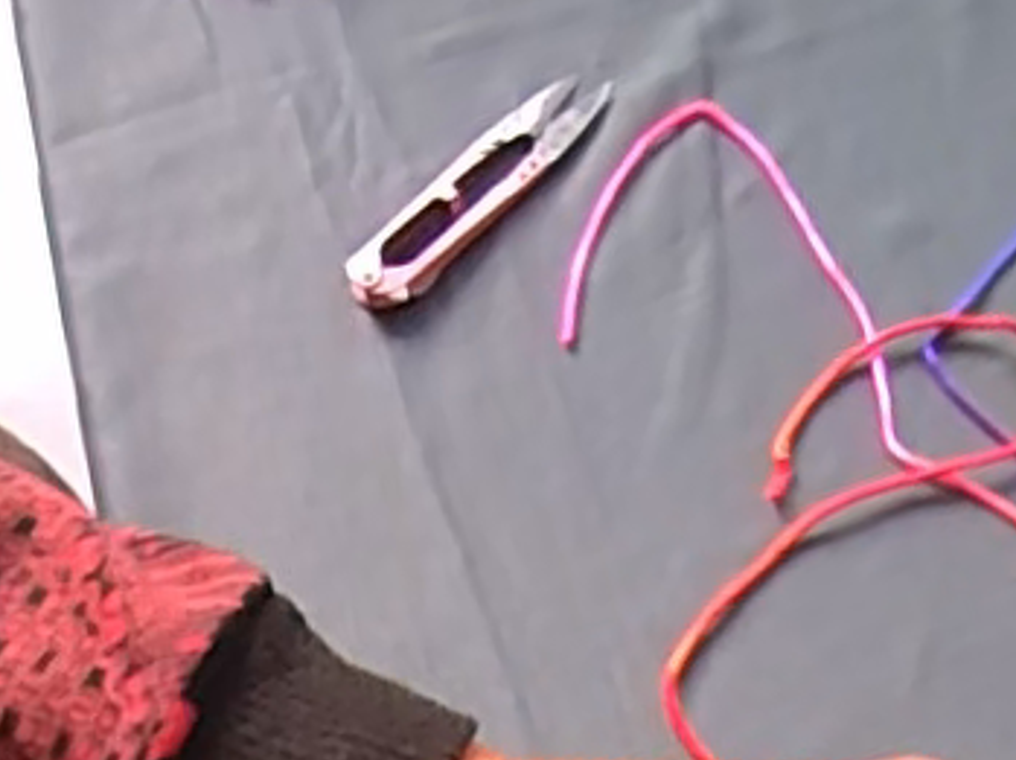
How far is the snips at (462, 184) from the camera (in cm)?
47.0
